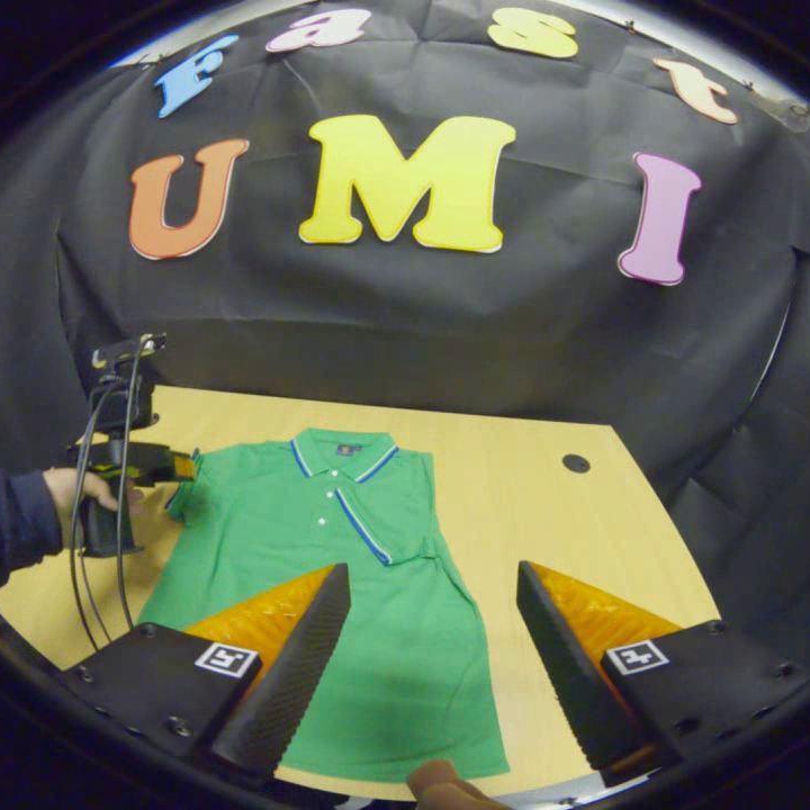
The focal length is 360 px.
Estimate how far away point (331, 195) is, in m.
0.513
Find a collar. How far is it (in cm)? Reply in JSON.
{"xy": [360, 465], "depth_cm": 57.2}
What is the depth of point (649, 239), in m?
0.508
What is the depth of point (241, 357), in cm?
67.9
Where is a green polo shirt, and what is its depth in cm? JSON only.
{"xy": [299, 504], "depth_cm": 47.9}
